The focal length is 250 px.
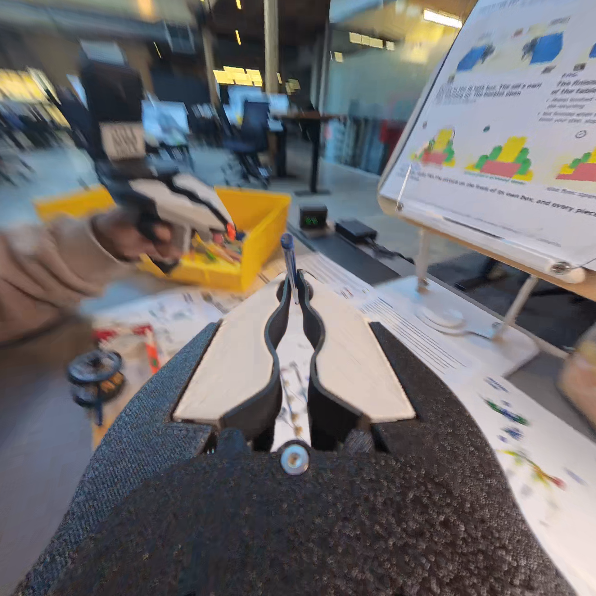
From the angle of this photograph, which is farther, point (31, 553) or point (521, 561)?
point (31, 553)

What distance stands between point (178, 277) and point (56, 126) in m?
6.818

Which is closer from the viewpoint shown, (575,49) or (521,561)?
(521,561)

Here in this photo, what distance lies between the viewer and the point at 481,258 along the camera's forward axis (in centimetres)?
215.4

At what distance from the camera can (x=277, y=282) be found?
0.121 metres

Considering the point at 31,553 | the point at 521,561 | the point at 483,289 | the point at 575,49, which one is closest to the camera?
the point at 521,561

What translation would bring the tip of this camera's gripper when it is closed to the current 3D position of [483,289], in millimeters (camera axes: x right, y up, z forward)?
(1310, 44, 1613)

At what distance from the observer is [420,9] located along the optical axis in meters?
3.855

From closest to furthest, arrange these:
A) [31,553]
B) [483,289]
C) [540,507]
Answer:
[31,553] → [540,507] → [483,289]

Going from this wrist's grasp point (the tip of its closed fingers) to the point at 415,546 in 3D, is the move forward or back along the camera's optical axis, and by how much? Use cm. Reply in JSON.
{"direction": "back", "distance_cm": 11.2}

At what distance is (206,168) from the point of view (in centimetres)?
435.2

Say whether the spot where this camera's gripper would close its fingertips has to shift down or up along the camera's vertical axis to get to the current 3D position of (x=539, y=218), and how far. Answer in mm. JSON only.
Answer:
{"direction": "up", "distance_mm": 64}

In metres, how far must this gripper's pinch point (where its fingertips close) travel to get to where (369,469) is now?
0.114

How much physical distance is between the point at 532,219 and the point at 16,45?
23.970 ft

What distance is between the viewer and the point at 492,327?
0.370 metres

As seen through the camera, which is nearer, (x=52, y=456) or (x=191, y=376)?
(x=191, y=376)

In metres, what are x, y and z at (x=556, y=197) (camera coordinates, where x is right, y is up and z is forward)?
(0.249, 0.097, 0.241)

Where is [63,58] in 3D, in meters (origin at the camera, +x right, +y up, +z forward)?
(-4.072, 4.147, 4.336)

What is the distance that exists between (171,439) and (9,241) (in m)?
0.378

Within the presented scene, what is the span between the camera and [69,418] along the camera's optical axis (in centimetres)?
25.6

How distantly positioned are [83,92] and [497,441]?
1.681ft

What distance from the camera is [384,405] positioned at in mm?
66

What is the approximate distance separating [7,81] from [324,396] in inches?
277.75

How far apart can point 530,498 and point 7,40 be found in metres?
7.479

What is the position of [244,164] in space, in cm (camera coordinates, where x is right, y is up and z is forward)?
(-79.5, 197.8, 369.3)

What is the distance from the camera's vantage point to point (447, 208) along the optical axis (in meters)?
0.318

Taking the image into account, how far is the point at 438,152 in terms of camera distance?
1.099 feet
